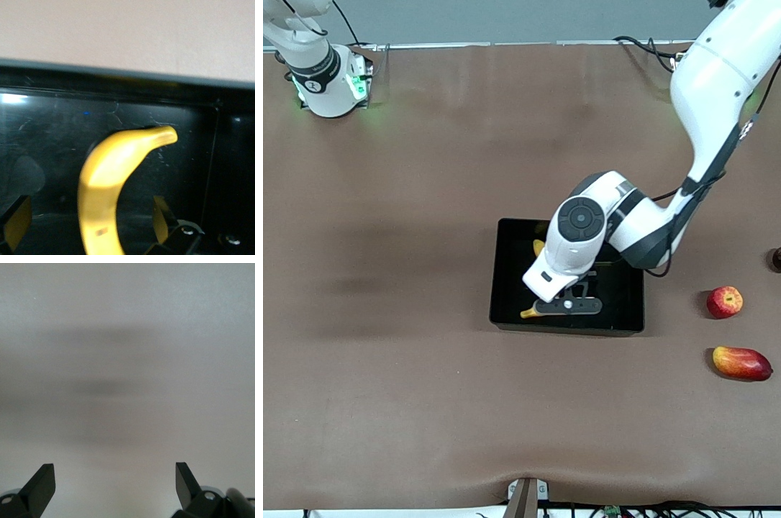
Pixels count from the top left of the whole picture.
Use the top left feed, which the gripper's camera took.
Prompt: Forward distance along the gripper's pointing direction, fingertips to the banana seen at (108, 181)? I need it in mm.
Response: 11 mm

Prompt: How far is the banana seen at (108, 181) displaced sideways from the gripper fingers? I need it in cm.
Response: Right: 1.4 cm

